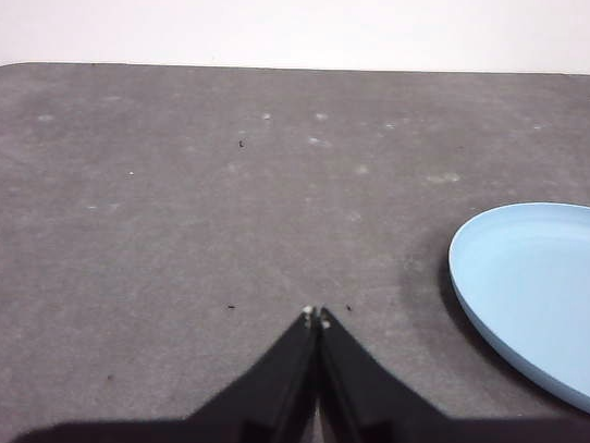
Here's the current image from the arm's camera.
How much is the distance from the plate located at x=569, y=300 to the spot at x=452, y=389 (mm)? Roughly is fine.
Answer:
approx. 116mm
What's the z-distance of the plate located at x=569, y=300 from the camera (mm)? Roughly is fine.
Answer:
approx. 312mm
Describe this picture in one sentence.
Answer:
A light blue round dish sits at the right edge of a mottled grey-brown surface, with a pale wall behind it and the dark tips of a gripper at the bottom.
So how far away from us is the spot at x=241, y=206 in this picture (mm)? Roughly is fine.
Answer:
approx. 400mm
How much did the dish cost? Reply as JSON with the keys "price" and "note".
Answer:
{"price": null, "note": "The price of the dish can't be told from the photo."}
